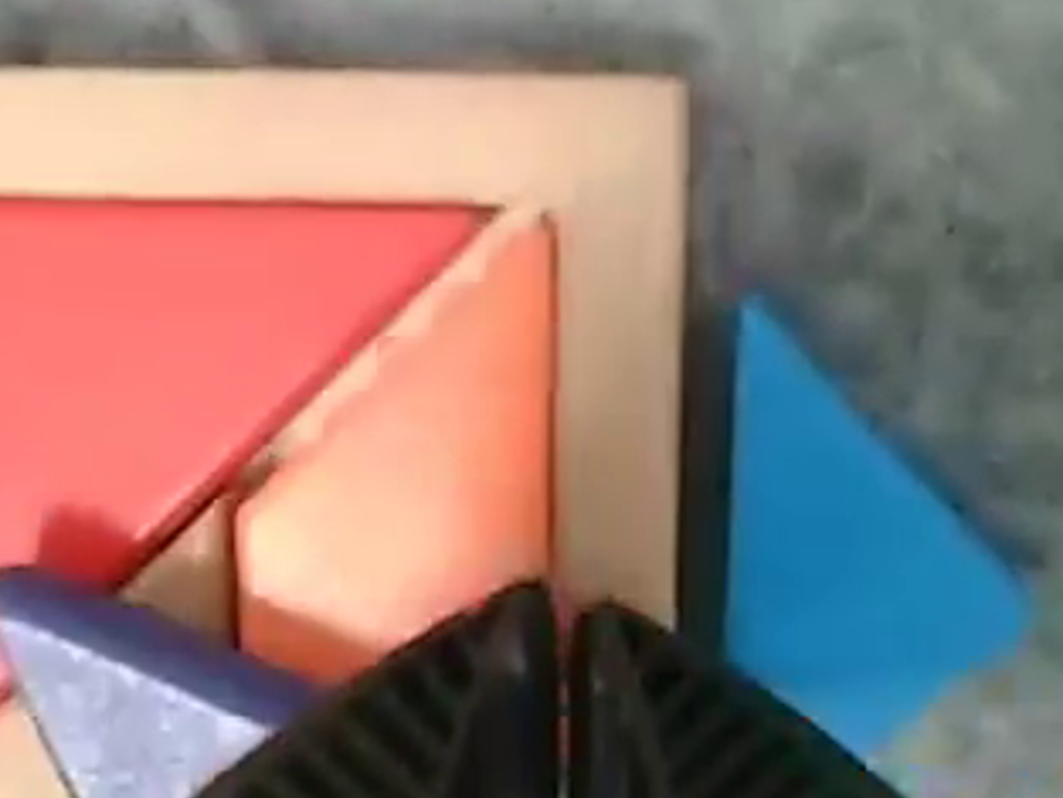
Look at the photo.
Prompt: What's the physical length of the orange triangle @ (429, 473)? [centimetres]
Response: 3 centimetres

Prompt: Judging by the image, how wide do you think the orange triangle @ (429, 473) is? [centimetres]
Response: 2 centimetres

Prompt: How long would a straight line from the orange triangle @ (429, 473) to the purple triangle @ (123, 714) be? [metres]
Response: 0.03 metres

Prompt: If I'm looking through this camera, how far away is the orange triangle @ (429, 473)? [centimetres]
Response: 12 centimetres

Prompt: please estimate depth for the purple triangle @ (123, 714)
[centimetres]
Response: 12 centimetres

